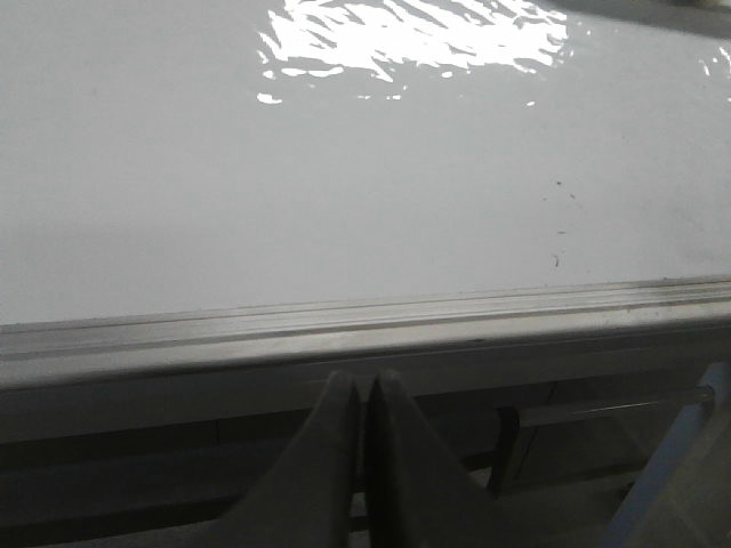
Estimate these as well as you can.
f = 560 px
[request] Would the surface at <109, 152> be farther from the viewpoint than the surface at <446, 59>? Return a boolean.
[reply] False
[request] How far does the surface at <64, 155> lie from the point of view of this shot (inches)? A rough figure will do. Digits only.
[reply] 7
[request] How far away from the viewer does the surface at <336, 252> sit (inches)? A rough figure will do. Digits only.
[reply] 8
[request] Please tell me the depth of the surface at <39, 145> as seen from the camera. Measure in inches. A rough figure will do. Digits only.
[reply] 7
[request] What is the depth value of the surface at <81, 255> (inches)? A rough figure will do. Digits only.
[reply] 7
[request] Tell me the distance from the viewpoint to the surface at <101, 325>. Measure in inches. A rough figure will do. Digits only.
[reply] 7
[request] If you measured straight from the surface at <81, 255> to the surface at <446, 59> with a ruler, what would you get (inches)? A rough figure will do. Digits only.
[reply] 6
